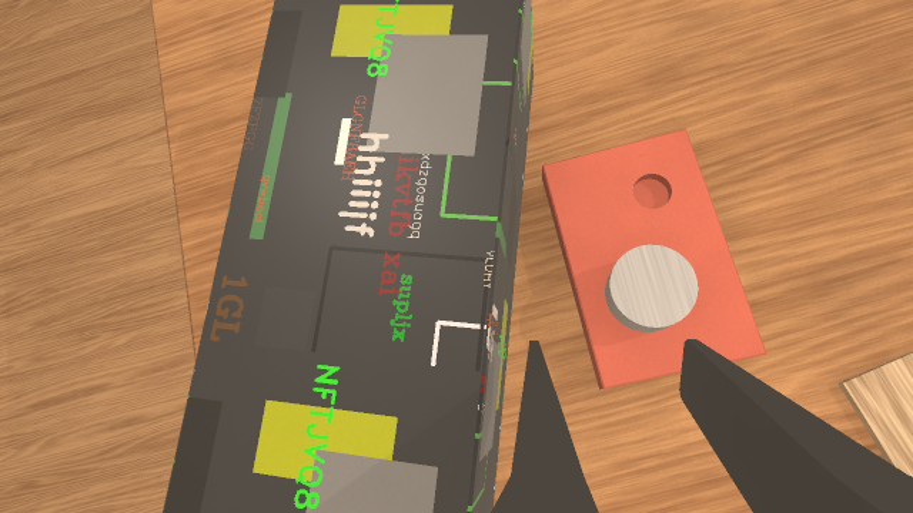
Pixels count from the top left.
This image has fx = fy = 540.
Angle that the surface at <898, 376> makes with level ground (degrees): 0
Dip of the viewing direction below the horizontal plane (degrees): 74
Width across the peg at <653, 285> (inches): 1.0
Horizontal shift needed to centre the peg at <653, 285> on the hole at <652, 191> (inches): 1.3
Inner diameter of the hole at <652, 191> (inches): 0.5
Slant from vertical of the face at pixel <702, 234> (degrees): 90
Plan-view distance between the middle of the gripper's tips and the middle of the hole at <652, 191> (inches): 2.4
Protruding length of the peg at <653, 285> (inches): 0.5
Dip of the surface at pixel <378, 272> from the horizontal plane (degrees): 0
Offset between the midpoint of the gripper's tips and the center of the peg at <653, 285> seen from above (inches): 1.2
